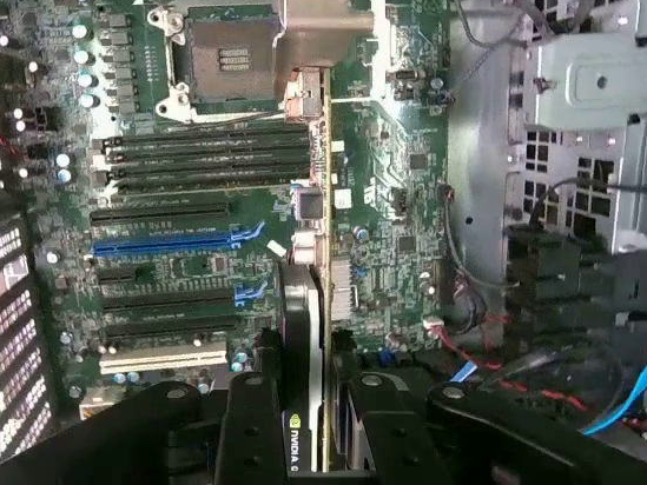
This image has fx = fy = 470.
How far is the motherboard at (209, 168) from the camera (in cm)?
31.3
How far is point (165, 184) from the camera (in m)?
0.303
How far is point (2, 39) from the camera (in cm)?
27.0
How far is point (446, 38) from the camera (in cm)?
30.5
